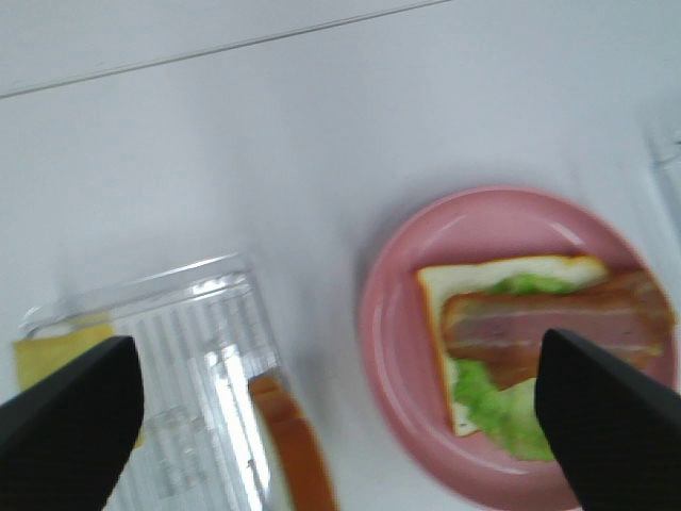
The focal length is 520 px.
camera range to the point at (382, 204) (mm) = 372
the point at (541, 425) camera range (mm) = 120
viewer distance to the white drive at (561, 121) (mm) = no white drive visible
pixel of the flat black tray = not visible
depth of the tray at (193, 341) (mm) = 350
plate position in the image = (394, 320)
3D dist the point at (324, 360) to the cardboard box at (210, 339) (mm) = not found
